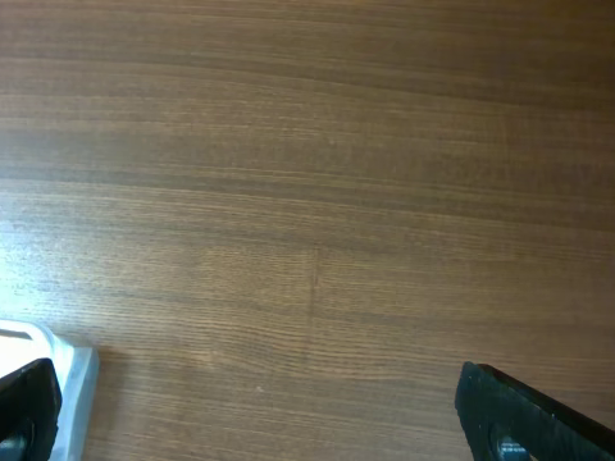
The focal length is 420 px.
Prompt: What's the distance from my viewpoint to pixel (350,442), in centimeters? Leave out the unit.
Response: 31.3

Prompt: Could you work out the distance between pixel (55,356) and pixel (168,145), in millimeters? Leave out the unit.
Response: 202

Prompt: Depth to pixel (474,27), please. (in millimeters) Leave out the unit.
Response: 435

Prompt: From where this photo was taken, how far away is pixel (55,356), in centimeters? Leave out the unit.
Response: 27.4

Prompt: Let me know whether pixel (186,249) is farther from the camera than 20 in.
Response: No.

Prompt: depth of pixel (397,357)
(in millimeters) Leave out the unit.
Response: 333

